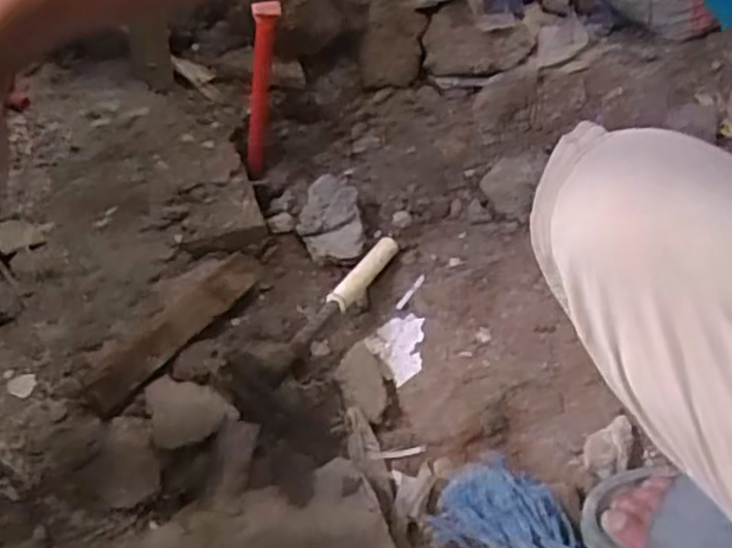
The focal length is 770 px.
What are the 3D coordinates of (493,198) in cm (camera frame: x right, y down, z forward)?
(15.8, -9.4, 95.7)

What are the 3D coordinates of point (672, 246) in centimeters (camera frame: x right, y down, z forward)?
(16.5, -1.5, 41.6)

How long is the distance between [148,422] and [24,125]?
463 mm

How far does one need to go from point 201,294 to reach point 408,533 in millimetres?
334

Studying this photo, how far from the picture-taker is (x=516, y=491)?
0.717 metres

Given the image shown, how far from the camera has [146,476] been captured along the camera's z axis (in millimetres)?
739

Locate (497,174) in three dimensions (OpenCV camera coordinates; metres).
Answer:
(0.166, -0.125, 0.972)

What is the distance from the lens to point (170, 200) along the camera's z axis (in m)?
0.931

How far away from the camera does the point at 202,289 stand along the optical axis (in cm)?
84.7

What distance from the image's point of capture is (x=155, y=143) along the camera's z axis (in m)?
0.965

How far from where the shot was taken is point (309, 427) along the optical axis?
0.814 meters

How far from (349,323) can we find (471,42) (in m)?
0.417

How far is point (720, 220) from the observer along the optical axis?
422mm

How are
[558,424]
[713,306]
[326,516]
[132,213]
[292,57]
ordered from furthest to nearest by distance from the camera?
[292,57]
[132,213]
[558,424]
[326,516]
[713,306]

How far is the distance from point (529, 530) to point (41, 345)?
20.64 inches

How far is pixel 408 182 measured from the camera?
3.288 feet

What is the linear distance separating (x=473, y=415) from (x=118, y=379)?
368mm

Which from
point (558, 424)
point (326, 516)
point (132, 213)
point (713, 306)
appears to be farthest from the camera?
point (132, 213)

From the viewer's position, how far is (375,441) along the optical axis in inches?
31.90

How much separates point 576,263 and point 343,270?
53.0 centimetres

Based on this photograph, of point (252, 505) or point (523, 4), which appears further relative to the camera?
point (523, 4)

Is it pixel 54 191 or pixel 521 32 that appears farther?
pixel 521 32

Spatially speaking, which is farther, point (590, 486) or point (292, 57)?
point (292, 57)
